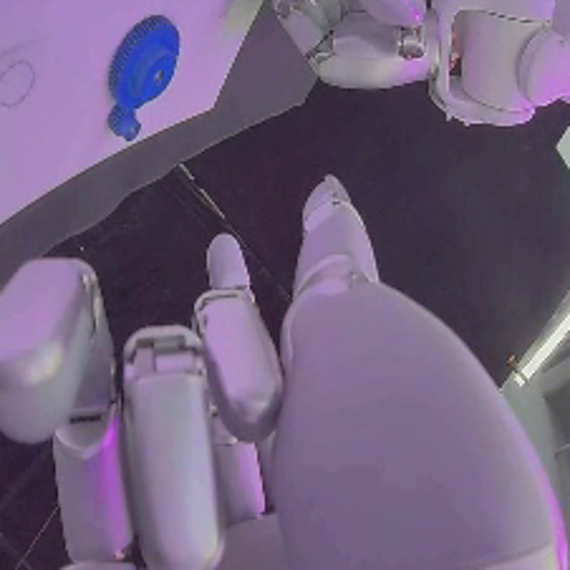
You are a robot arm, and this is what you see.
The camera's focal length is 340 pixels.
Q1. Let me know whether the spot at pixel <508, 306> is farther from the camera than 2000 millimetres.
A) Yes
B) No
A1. B

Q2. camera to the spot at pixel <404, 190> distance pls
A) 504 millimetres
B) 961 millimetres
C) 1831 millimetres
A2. B

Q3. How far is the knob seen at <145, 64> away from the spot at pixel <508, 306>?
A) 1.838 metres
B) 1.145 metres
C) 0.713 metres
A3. B

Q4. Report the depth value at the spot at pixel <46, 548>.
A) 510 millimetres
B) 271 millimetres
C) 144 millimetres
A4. A

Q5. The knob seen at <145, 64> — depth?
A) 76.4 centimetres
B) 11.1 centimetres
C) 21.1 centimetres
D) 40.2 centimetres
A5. C

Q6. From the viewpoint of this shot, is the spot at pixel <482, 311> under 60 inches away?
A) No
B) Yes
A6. B

